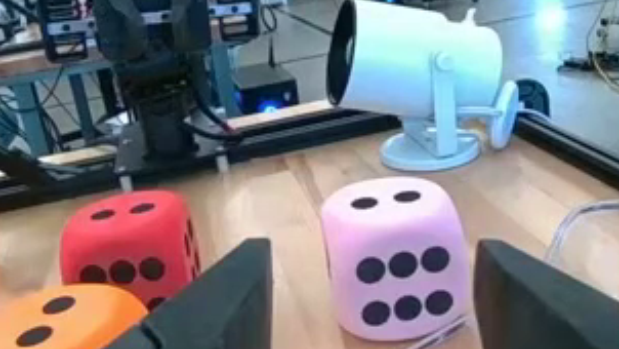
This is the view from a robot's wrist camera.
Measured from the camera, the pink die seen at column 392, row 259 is 38.7 cm away.
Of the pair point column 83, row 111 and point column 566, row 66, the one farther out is point column 566, row 66.
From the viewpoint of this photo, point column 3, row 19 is 250.9 cm away.
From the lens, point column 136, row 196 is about 47.6 cm away.
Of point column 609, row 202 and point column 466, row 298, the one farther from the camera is point column 609, row 202.
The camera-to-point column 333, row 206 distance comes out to 42.1 cm.
